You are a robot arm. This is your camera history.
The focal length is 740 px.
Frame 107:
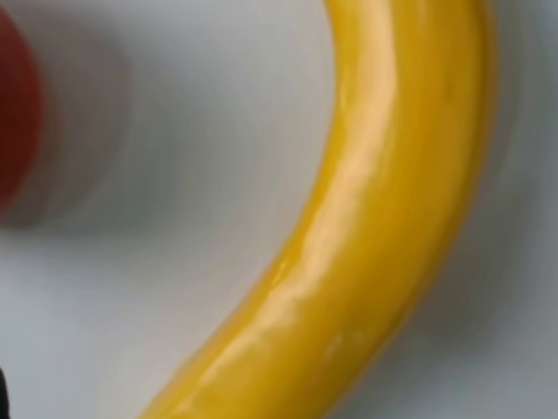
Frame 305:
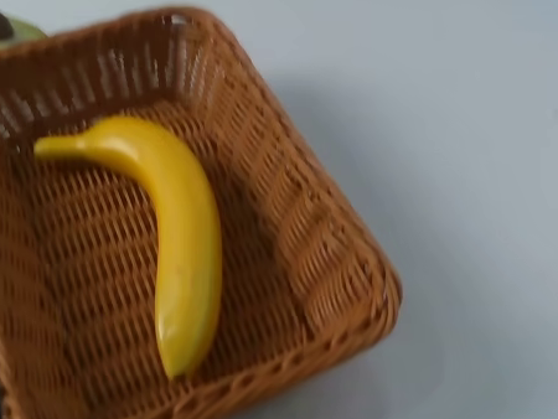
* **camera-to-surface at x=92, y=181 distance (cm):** 49
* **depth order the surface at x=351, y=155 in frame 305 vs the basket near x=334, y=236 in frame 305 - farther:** surface at x=351, y=155 in frame 305
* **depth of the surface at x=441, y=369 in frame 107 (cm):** 20
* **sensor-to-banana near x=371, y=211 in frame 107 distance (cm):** 16
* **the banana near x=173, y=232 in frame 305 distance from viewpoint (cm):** 42
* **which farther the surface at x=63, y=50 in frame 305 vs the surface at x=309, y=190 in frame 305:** surface at x=63, y=50 in frame 305
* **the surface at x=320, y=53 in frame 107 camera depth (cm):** 19
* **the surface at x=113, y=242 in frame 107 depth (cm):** 21
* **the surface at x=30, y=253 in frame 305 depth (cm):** 45
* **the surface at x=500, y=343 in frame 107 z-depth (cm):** 20
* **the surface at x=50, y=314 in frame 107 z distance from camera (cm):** 22
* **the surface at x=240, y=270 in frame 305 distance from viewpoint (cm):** 45
